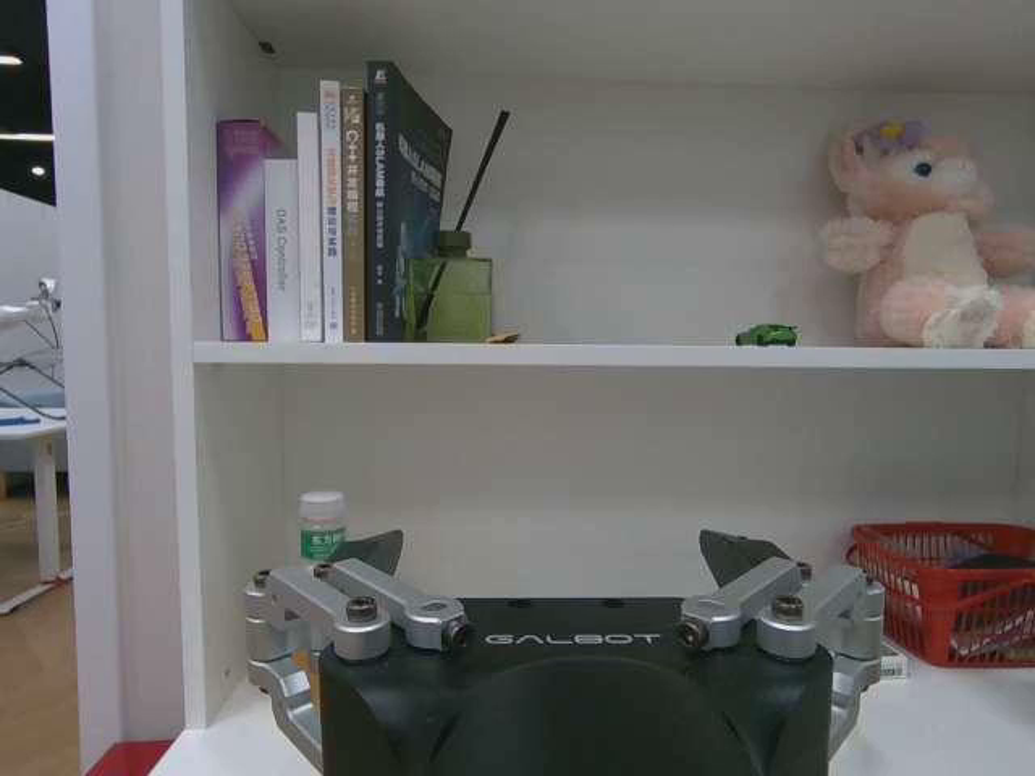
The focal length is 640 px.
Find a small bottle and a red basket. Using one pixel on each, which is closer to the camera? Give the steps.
Small bottle: at (321, 508), depth ≈ 57.4 cm
Red basket: at (958, 618), depth ≈ 67.2 cm
Compare the depths: 57.4 < 67.2
Answer: small bottle
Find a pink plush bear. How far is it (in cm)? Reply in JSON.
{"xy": [917, 194], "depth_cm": 70.2}
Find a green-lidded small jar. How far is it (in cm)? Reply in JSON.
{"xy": [450, 282], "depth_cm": 66.1}
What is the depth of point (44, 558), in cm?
277.3
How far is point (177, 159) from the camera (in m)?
0.52
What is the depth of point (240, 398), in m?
0.64
